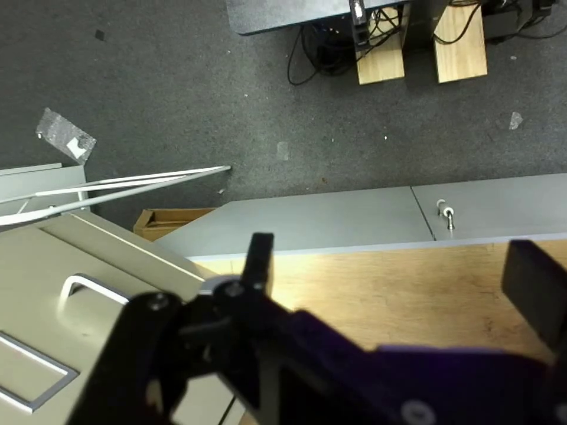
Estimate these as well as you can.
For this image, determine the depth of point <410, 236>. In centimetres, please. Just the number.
75.8
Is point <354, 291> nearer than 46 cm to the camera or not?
No
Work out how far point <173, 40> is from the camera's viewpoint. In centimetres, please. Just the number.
191.8
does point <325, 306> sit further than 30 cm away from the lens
Yes
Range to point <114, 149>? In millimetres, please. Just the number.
2091
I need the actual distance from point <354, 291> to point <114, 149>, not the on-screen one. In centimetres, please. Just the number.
173.6
